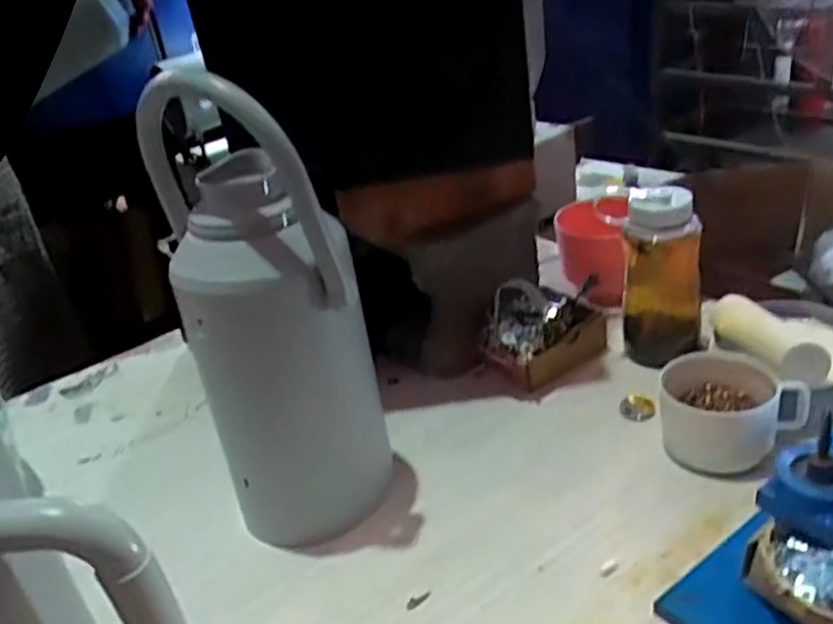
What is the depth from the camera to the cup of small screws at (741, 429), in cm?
71.4
